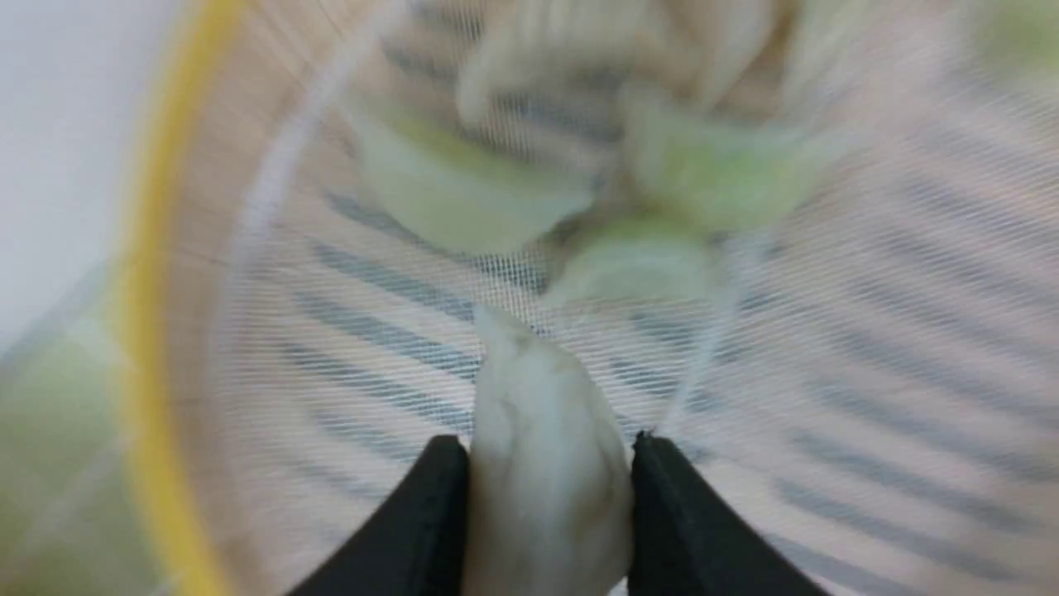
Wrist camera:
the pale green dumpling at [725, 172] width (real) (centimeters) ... 2.6
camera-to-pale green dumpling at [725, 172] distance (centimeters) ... 17.7
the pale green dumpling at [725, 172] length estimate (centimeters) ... 4.6
